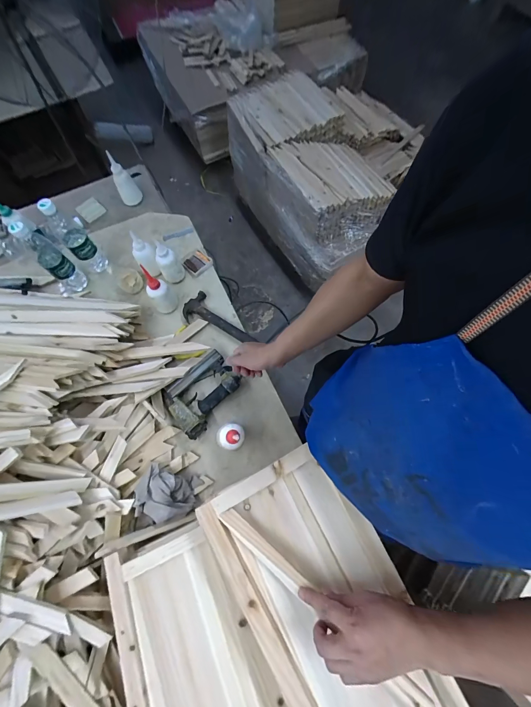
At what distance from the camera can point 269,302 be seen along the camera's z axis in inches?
61.57

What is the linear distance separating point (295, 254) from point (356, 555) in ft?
4.134

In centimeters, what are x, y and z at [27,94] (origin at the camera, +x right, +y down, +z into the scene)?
(-84.6, -92.2, 103.1)

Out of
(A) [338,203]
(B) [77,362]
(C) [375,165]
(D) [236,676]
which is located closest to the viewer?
(D) [236,676]

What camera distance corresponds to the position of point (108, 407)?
2.207 feet

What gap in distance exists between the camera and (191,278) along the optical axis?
0.847m

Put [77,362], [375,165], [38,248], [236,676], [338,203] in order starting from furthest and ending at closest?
[375,165] > [338,203] > [38,248] > [77,362] > [236,676]

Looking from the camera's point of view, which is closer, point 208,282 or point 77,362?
point 77,362

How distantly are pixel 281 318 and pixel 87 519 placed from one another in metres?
1.126

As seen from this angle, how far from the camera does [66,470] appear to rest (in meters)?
0.597

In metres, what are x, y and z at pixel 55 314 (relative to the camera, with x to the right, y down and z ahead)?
(-0.511, -0.096, 0.705)

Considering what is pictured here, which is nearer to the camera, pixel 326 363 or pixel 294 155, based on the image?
pixel 326 363

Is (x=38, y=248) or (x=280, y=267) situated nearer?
(x=38, y=248)

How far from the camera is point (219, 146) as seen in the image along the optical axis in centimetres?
182.1

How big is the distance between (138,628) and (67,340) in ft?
1.951

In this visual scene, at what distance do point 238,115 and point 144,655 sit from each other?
2030 mm

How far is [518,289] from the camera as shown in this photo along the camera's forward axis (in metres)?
0.188

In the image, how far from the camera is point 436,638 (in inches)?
13.66

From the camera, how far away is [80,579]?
529 mm

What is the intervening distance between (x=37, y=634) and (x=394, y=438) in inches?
25.63

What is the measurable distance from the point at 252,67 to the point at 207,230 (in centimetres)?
108.1

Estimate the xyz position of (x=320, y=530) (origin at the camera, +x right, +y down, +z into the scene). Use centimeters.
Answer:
(9.2, 29.8, 48.7)

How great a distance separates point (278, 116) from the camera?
54.33 inches
